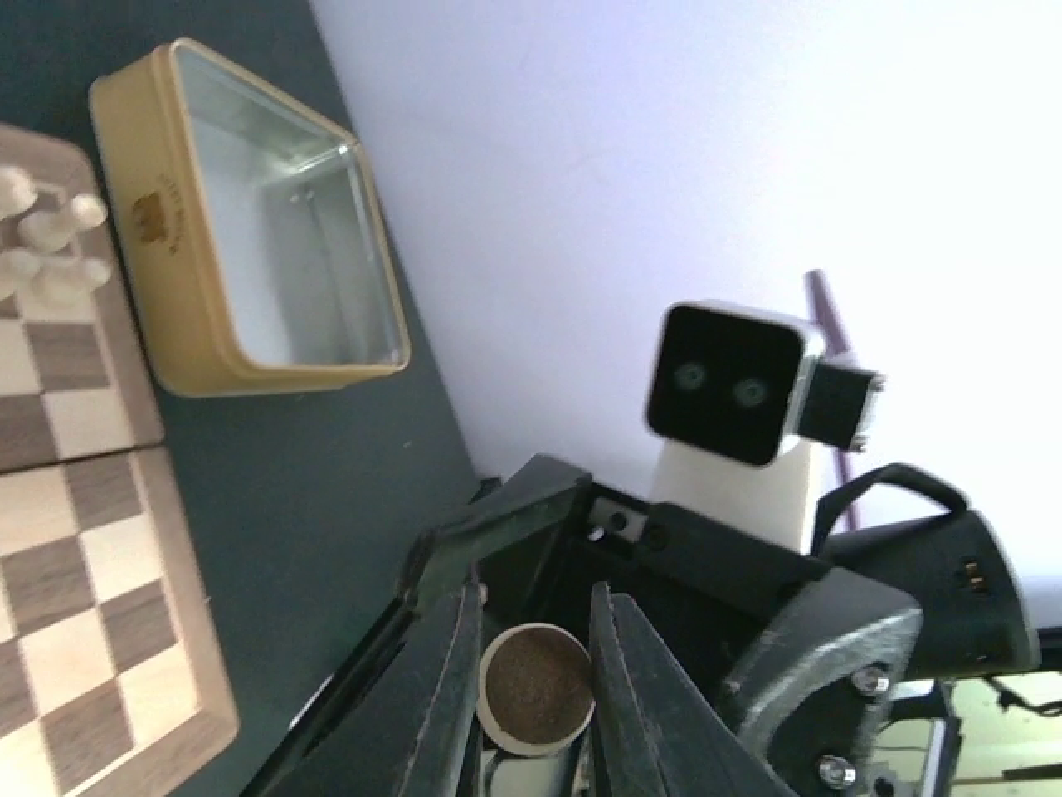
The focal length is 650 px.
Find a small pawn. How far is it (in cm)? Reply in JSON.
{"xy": [50, 231], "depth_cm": 26.5}
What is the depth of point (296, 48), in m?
0.556
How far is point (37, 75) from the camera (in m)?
0.318
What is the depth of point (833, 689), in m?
0.146
